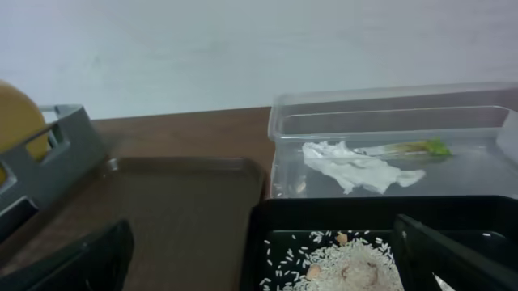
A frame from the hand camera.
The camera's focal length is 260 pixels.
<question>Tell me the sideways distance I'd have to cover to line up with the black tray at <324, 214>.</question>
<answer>With respect to the gripper tips, the lateral displacement of the black tray at <324, 214> is 74 mm right.</answer>
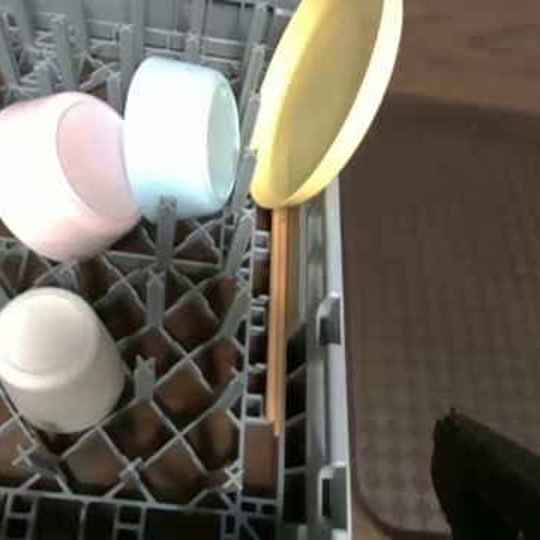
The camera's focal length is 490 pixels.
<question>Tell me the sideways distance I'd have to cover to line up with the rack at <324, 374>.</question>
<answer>With respect to the gripper tips, the lateral displacement of the rack at <324, 374> is 73 mm right.</answer>
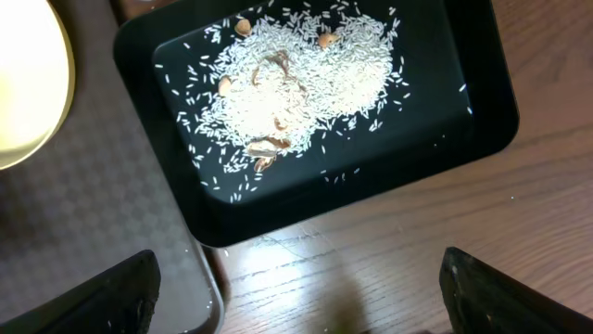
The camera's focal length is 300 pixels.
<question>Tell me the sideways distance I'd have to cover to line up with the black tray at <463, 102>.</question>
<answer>With respect to the gripper tips, the lateral displacement of the black tray at <463, 102> is 147 mm right.</answer>
